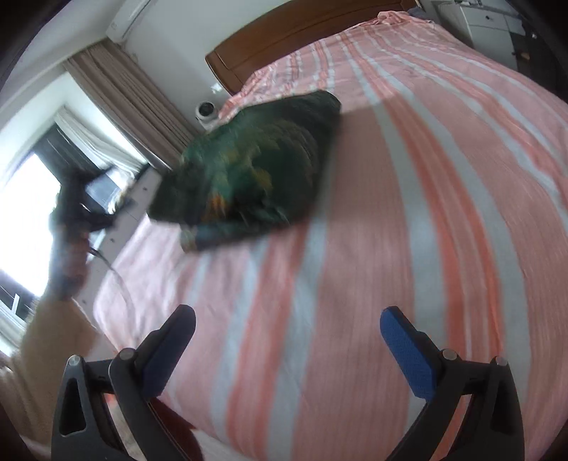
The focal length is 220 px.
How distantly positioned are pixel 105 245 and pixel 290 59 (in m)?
2.106

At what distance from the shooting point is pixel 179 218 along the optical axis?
28.2cm

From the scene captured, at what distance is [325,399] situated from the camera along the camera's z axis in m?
0.121

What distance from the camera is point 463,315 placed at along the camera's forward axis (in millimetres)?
104

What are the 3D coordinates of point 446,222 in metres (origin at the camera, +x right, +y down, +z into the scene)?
(0.138, -0.018, 0.148)

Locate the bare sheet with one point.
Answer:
(390, 231)

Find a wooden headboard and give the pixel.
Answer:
(302, 32)

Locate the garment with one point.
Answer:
(256, 174)

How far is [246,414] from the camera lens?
0.461 feet

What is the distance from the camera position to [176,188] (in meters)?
0.293

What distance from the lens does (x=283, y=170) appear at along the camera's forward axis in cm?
24.7

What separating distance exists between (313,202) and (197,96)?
241.9 cm

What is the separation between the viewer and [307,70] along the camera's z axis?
953 mm

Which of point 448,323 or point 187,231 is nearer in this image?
point 448,323

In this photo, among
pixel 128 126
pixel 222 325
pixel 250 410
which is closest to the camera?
pixel 250 410

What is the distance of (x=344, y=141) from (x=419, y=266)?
22.8 centimetres

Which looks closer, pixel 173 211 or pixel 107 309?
pixel 173 211

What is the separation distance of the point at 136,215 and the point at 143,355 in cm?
218.7

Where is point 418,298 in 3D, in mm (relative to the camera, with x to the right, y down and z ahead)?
(96, 39, 132)

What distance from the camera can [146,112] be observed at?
165.3 cm
